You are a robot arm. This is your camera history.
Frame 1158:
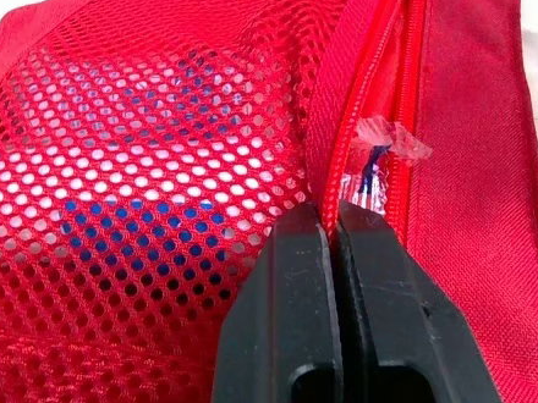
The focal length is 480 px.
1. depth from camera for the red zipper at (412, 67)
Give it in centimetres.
I'd say 13.8cm.
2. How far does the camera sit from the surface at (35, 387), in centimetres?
Roughly 9.3cm from the viewpoint.
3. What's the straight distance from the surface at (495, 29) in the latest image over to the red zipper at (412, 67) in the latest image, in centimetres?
roughly 4.4cm
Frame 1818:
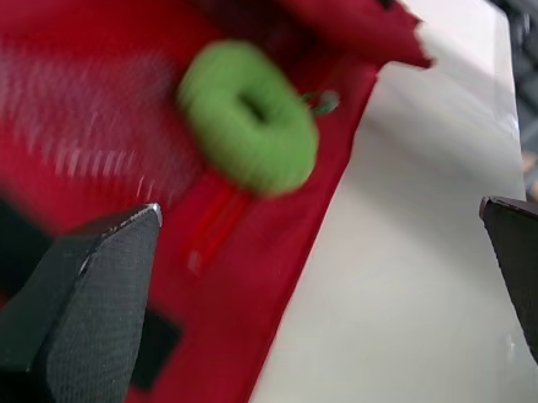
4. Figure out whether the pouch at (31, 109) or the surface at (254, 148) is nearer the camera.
The pouch at (31, 109) is nearer.
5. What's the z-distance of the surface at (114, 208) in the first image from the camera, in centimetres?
Roughly 10.7cm from the viewpoint.
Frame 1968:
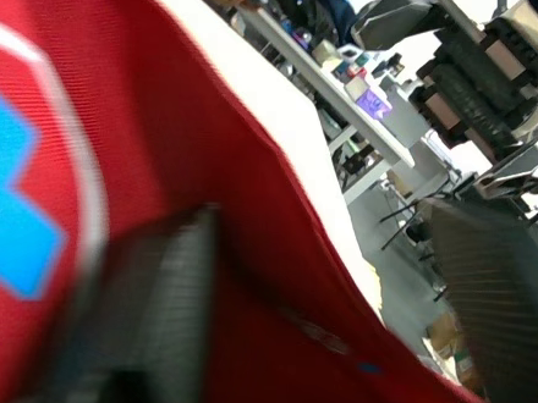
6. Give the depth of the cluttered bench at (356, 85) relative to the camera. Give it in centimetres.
Depth: 117.1cm.
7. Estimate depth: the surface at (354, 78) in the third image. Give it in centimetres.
It's 118.6cm away.
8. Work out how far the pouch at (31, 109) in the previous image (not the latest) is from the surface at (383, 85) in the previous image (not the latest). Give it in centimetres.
About 24.5cm.
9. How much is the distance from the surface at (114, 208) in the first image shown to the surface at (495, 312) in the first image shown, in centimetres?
The distance is about 8.7cm.
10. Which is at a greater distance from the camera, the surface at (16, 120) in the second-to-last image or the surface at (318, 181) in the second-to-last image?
Looks like the surface at (318, 181) in the second-to-last image.
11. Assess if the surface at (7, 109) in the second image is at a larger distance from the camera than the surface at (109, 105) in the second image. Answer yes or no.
No.
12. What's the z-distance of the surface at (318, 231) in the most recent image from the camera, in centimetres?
The depth is 8.6cm.
